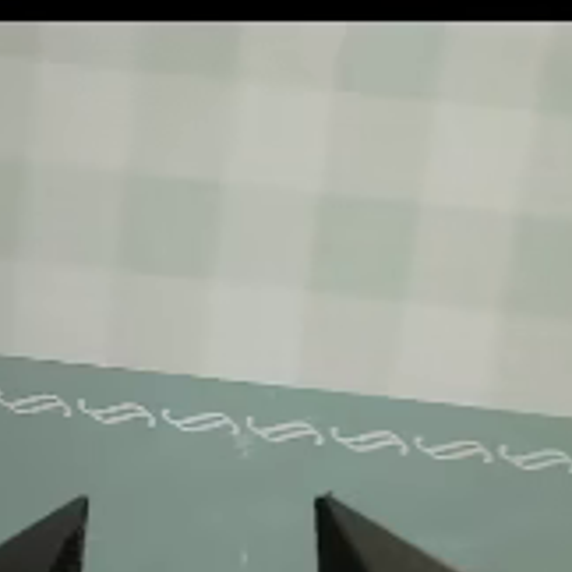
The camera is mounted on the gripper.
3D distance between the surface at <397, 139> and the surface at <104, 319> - 13.9 centimeters
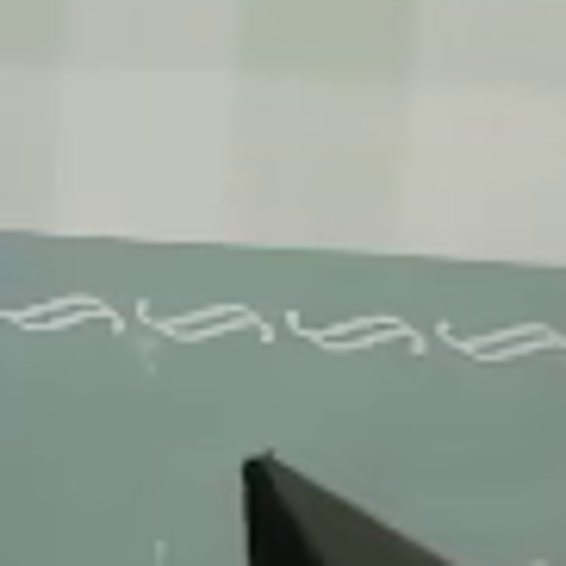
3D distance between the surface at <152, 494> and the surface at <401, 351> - 6.8 centimeters
